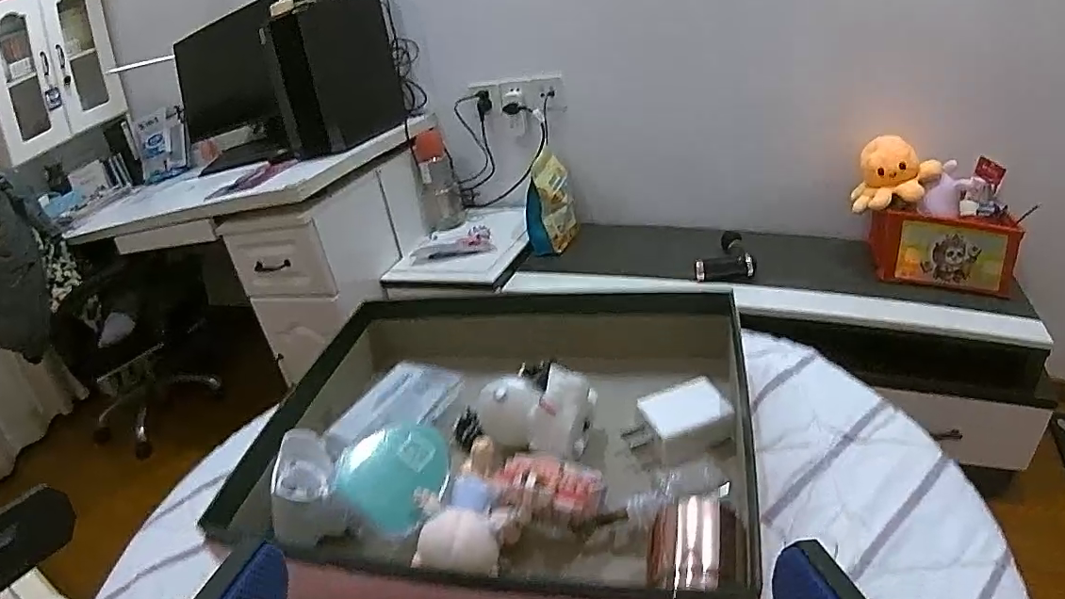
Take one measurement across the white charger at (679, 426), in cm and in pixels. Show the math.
True span ~ 4.5 cm
Endpoints: (665, 389), (692, 458)
Span in the image = sqrt((692 - 665)**2 + (458 - 389)**2) = 74 px
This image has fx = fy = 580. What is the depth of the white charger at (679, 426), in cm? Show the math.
Depth = focal length * true span / span in the image = 580 * 4.5 / 74 = 35.3 cm
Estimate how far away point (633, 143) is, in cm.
128.0
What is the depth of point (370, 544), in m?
0.297
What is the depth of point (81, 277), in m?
1.406
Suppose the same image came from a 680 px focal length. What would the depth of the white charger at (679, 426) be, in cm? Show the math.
Depth = focal length * true span / span in the image = 680 * 4.5 / 74 = 41.4 cm
